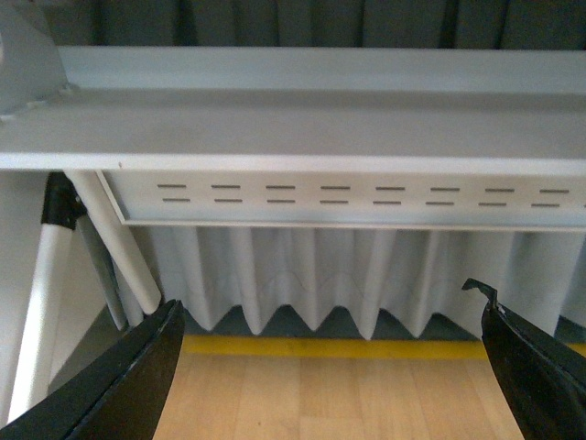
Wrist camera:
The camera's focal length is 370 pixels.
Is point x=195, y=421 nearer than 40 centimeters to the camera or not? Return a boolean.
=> false
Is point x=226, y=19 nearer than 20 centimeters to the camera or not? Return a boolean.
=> false
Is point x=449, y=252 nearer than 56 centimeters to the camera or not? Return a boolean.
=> false
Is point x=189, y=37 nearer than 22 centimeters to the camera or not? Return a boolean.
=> false
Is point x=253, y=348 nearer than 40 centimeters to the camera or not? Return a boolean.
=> false
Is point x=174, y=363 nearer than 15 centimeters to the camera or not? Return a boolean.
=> true
